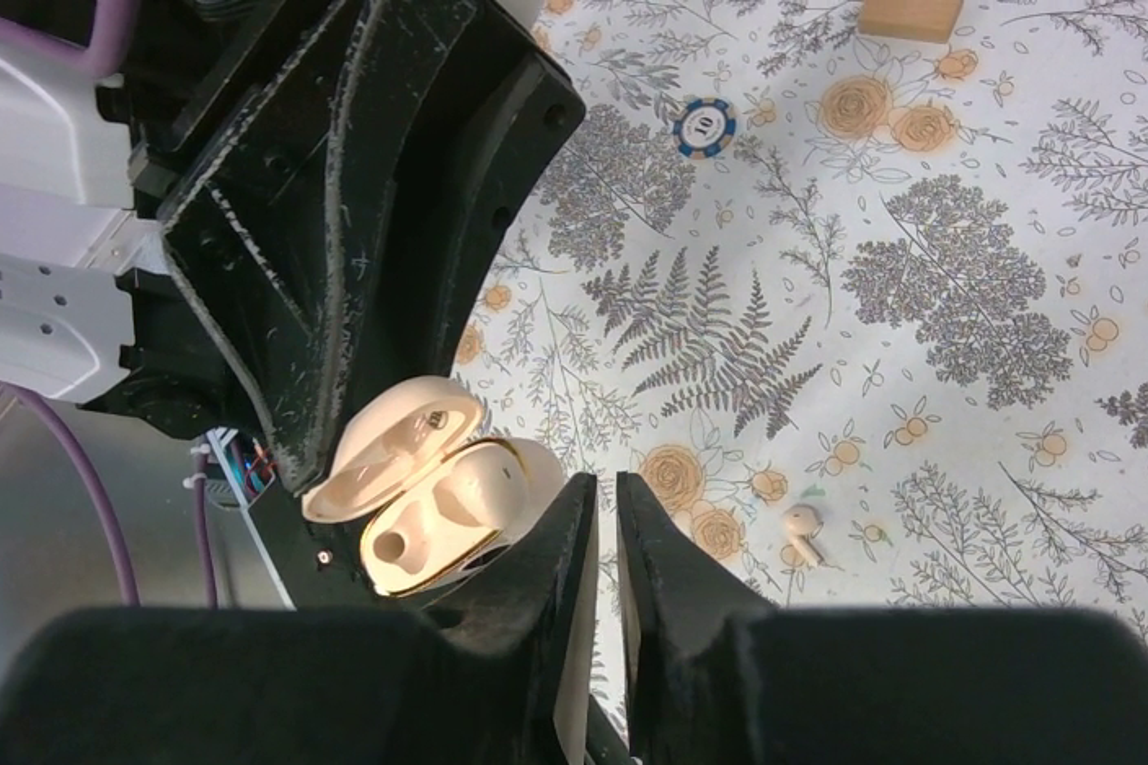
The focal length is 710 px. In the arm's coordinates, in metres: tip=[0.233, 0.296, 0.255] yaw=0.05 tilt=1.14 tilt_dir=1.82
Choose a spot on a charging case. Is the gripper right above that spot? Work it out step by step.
Charging case: pixel (428, 545)
Going straight down, the gripper lands at: (802, 528)
Error right in the picture: about -0.049 m
Error up in the picture: about -0.012 m
Picture right, in the arm's axes = (cos(yaw), sin(yaw)) = (cos(0.05), sin(0.05)) = (0.999, 0.050)
Picture up, in the arm's axes = (-sin(yaw), cos(yaw)) = (-0.050, 0.999)
Move = error right * picture right + error up * picture up = -0.049 * (0.999, 0.050) + (-0.012) * (-0.050, 0.999) = (-0.048, -0.014) m
Goal = tip + move = (0.233, 0.296) + (-0.048, -0.014) = (0.185, 0.282) m
Distance to move = sqrt((-0.048)^2 + (-0.014)^2) = 0.050 m
Lined up (within 0.02 m)? 0.050 >= 0.02, so no
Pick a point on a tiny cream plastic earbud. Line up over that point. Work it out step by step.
Tiny cream plastic earbud: pixel (803, 517)
Going straight down, the gripper lands at: (802, 528)
Error right in the picture: about 0.001 m
Error up in the picture: about 0.005 m
Picture right, in the arm's axes = (cos(yaw), sin(yaw)) = (cos(0.05), sin(0.05)) = (0.999, 0.050)
Picture up, in the arm's axes = (-sin(yaw), cos(yaw)) = (-0.050, 0.999)
Move = error right * picture right + error up * picture up = 0.001 * (0.999, 0.050) + 0.005 * (-0.050, 0.999) = (0.001, 0.005) m
Goal = tip + move = (0.233, 0.296) + (0.001, 0.005) = (0.234, 0.301) m
Distance to move = sqrt(0.001^2 + 0.005^2) = 0.005 m
Already lined up (within 0.02 m)? 0.005 < 0.02, so yes
